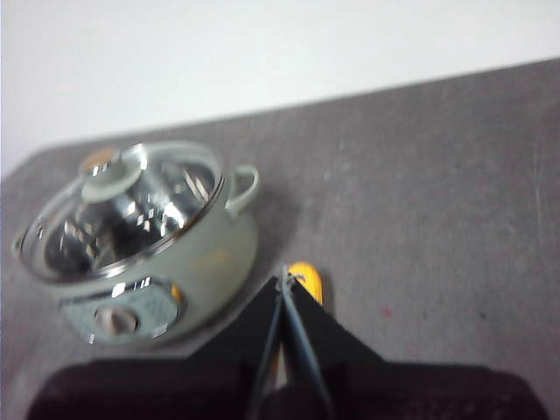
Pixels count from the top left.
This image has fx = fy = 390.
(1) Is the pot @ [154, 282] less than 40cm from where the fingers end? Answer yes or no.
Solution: Yes.
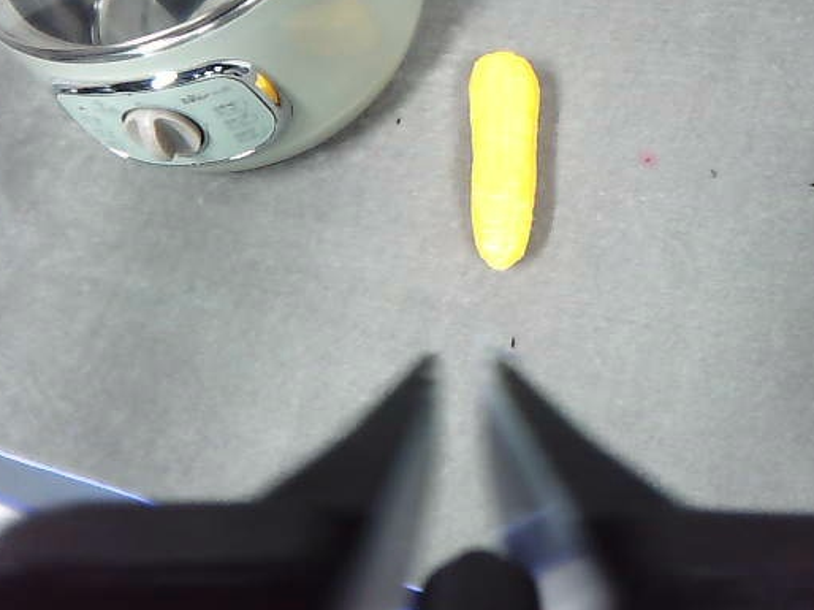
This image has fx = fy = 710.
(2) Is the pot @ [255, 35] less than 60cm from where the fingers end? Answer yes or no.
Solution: Yes.
